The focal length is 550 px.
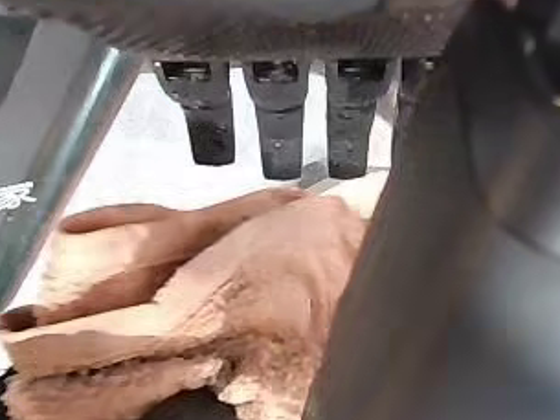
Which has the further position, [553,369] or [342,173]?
[342,173]

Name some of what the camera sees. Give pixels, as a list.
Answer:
- cloth (180,310)

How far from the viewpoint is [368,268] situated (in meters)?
0.077

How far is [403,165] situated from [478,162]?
0.017 m

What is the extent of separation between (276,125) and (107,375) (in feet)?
0.279

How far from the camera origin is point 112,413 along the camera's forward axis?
0.138m

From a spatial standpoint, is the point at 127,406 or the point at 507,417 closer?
the point at 507,417

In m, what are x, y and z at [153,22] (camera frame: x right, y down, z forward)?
(-0.017, -0.025, 0.076)

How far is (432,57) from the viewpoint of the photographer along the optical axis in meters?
0.089

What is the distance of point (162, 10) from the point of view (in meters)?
0.072

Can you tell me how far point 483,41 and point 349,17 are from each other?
19mm

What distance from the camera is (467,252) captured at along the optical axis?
59mm

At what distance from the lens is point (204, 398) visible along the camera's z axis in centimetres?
14.4

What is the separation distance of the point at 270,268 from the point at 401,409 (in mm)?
73

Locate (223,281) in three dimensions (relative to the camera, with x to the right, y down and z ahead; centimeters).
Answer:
(-1.4, 1.8, 14.3)

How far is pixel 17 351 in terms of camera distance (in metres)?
0.137

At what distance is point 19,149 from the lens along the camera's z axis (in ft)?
1.312

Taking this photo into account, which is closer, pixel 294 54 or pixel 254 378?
pixel 294 54
